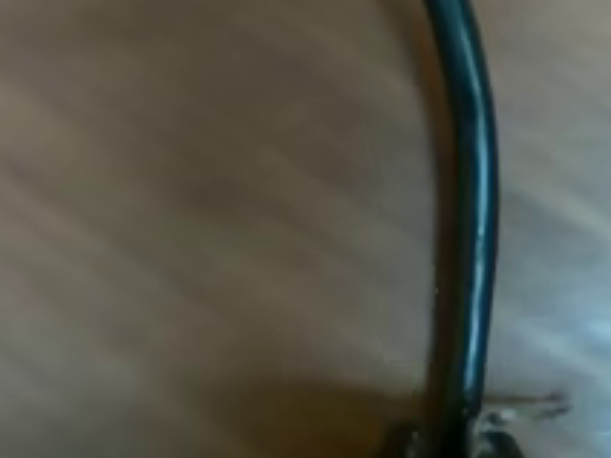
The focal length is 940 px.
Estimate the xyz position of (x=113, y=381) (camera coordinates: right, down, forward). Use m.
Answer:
(-0.019, 0.016, 0.104)

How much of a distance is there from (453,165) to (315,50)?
2.0 centimetres

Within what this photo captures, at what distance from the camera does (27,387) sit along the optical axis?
0.105 metres

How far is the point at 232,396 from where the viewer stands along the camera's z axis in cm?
10.3

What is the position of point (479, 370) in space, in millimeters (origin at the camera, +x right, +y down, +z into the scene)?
(19, 15, 99)

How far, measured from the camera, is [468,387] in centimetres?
9.8

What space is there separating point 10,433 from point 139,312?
0.018m

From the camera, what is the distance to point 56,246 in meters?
0.105

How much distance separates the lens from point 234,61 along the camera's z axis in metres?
0.104

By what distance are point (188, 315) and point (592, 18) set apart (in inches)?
2.16

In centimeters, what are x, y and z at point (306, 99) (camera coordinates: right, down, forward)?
(0.0, -1.4, 10.3)

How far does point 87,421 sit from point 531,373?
47 mm

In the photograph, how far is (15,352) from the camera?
105 millimetres

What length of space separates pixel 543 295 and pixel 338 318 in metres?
0.022

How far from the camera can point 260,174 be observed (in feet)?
0.338

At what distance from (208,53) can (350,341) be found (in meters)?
0.035

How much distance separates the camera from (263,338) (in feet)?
0.337

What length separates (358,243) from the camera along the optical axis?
0.102 meters
